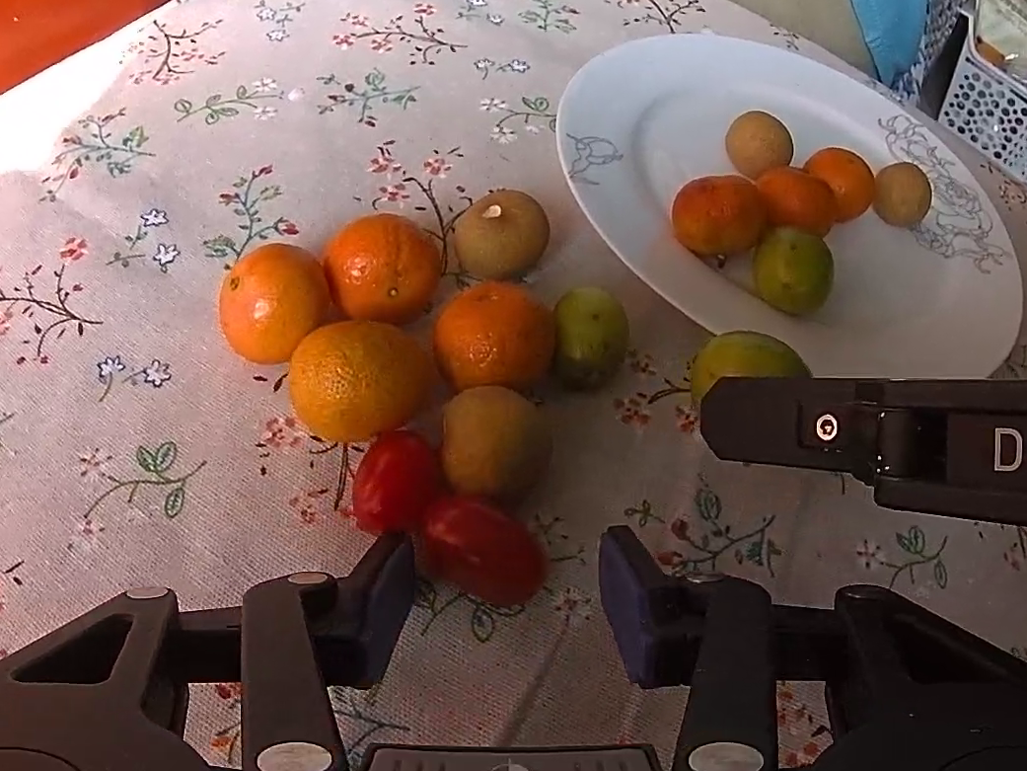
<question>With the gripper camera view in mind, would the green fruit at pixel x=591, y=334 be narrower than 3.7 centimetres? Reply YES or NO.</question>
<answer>YES</answer>
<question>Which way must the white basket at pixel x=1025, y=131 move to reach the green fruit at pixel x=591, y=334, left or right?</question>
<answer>Left</answer>
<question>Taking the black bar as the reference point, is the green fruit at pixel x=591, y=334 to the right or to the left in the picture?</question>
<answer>Left</answer>
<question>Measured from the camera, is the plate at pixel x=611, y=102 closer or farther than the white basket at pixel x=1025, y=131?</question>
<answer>Closer</answer>
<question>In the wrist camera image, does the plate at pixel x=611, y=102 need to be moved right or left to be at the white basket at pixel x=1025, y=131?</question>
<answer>Right</answer>
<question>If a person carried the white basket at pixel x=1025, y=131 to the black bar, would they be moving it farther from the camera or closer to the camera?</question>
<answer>Closer</answer>
